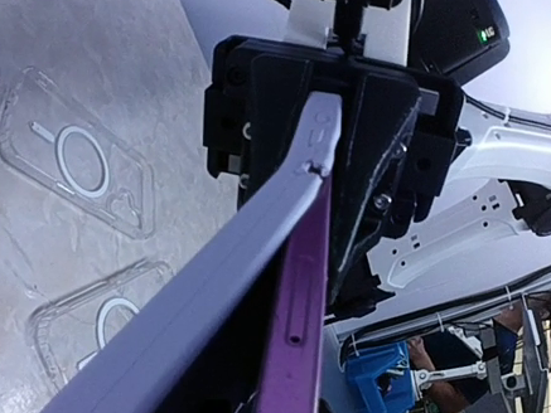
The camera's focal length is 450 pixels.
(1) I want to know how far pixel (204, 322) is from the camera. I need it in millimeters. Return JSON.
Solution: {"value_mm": 66}
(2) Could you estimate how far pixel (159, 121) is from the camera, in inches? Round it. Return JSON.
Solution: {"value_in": 17}
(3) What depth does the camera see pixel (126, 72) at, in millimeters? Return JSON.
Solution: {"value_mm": 397}
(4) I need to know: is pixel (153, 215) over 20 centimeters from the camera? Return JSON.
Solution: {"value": true}
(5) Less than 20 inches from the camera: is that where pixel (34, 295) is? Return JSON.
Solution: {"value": true}
